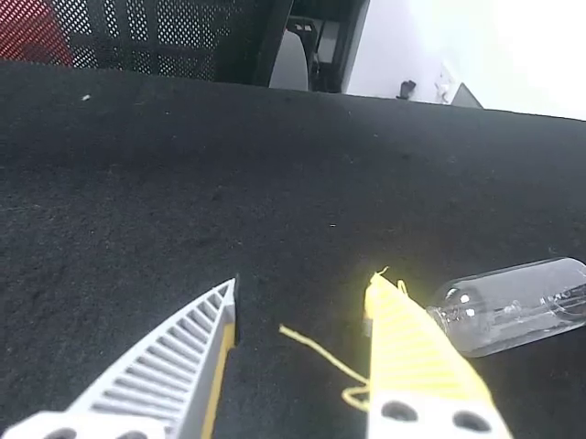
depth of point (x=381, y=341)
4.1in
Along the viewing direction, how far away is point (x=137, y=230)?
10.8in
Is point (x=256, y=422) farther from the camera than point (x=247, y=226), or is it the other way around?
point (x=247, y=226)
Given 3in, is point (x=258, y=390) nearer the camera than that? Reply YES or NO.
NO
In this image, is point (x=368, y=77) over 48in away from the camera? Reply YES or NO.
YES
What distance separates point (x=532, y=260) from the camera?
11.8in
Straight-line distance, point (x=381, y=341) to point (x=137, y=230)?
8.2in
